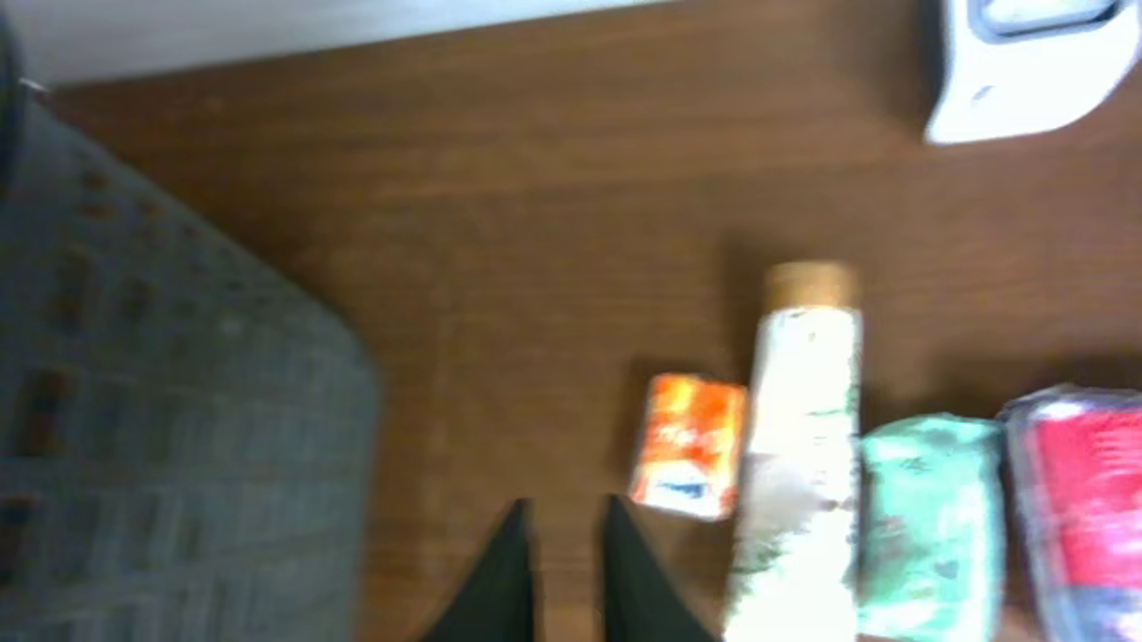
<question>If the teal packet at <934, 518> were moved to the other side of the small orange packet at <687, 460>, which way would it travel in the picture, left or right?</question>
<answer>left</answer>
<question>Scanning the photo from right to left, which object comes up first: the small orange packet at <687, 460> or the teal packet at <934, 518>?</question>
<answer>the teal packet</answer>
